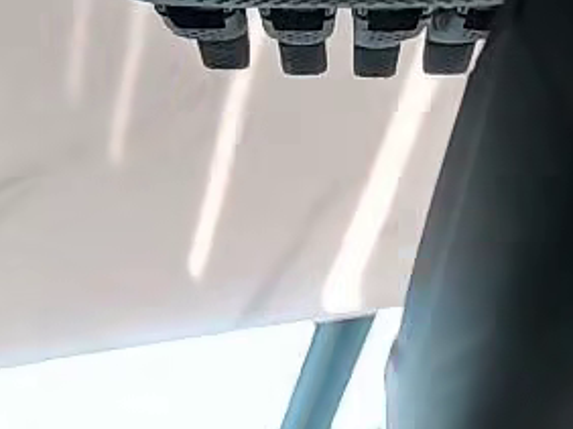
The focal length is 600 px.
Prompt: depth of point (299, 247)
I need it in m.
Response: approximately 1.238 meters

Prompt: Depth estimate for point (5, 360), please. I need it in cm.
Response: approximately 100.7 centimeters

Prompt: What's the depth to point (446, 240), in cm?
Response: approximately 5.8 centimeters

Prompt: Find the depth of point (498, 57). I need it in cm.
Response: approximately 5.2 centimeters

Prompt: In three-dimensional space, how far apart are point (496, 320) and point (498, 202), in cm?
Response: approximately 1.0 centimeters

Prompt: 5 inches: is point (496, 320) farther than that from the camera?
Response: no

